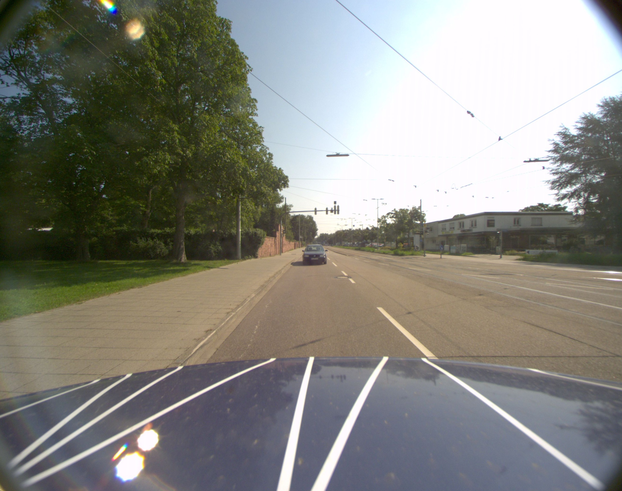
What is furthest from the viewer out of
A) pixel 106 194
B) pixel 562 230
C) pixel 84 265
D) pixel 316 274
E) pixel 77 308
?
pixel 562 230

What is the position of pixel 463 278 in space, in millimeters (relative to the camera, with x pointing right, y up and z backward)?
(6832, -1395, -9858)

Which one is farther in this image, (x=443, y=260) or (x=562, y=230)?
(x=562, y=230)

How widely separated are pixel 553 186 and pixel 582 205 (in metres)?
4.60

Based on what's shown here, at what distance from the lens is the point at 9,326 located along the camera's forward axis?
4.01 metres

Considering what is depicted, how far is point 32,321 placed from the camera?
4231 millimetres

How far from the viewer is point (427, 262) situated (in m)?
17.7

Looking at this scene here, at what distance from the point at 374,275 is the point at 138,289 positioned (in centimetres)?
921

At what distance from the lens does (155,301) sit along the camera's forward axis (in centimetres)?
577

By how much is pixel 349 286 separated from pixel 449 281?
15.2ft

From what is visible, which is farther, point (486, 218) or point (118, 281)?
point (486, 218)

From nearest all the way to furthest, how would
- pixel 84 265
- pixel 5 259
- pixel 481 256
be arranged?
pixel 84 265 → pixel 5 259 → pixel 481 256

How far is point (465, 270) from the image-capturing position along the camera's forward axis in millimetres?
12775

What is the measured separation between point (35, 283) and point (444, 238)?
6059cm

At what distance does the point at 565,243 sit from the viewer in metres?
28.8

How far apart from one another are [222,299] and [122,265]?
12.1 m

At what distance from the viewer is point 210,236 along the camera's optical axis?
18.1m

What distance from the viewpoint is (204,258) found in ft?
54.5

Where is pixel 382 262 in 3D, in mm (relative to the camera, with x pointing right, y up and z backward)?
(5772, -1191, -17992)

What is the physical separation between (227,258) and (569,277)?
796 inches

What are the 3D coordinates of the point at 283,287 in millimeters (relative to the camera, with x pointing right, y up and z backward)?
(-1100, -1503, -8392)

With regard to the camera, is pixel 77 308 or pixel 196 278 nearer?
pixel 77 308

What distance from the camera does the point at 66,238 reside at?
1739 cm
